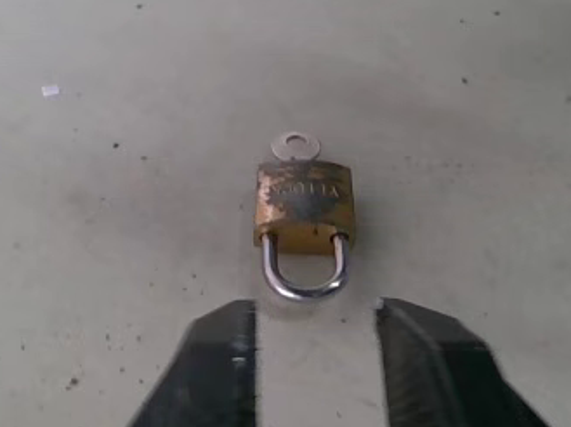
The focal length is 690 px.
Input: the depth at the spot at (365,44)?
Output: Approx. 23.0cm.
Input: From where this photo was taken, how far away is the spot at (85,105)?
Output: Approx. 19.9cm.
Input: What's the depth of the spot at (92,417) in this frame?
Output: Approx. 13.0cm.
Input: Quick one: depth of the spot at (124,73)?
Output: Approx. 21.1cm.
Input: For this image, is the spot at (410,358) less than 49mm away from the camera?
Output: No.
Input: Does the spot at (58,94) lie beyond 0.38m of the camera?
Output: No.
